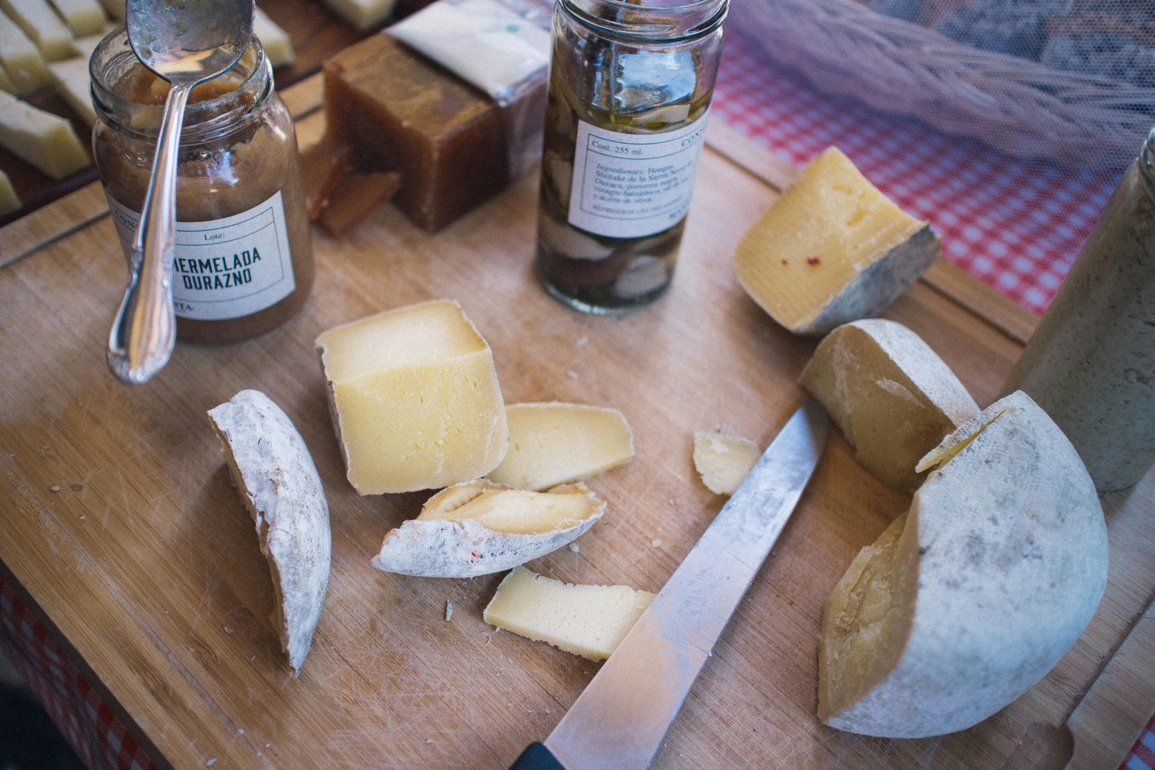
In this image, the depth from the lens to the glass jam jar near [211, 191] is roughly 34.9 centimeters.
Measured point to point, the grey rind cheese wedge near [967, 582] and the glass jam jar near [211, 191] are 26.1 centimeters apart.
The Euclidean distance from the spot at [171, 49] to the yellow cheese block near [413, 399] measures 13.4 centimeters.
